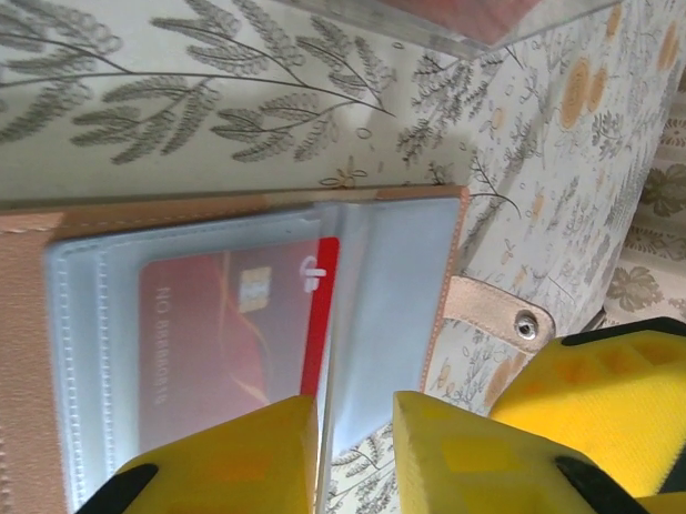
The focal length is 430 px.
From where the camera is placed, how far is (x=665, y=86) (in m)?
0.42

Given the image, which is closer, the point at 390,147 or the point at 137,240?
the point at 137,240

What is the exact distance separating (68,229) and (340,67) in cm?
7.5

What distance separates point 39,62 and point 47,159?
15 mm

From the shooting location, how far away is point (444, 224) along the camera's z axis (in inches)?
6.46

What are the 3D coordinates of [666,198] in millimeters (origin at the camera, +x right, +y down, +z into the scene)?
(418, -76, 548)

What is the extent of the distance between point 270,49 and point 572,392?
112 millimetres

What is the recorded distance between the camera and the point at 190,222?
0.09m

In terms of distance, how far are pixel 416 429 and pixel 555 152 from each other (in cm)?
23.2

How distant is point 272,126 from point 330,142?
20 millimetres

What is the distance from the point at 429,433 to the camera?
0.07 meters

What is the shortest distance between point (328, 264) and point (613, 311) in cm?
64.9

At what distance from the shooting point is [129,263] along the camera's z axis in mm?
82

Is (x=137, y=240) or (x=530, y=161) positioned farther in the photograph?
(x=530, y=161)

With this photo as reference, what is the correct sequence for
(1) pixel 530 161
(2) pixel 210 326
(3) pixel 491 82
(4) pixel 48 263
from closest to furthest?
(4) pixel 48 263
(2) pixel 210 326
(3) pixel 491 82
(1) pixel 530 161

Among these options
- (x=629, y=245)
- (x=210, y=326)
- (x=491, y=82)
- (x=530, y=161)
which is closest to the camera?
(x=210, y=326)

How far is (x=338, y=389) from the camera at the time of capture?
0.482ft

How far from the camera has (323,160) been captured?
0.12 meters

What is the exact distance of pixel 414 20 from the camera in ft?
0.41

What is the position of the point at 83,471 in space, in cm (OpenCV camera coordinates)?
(-5.5, 4.6, 9.2)

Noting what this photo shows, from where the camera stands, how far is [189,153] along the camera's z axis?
0.298 ft

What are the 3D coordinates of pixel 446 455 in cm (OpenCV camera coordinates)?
(1.6, 3.1, 6.6)

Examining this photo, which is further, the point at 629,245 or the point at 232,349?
the point at 629,245
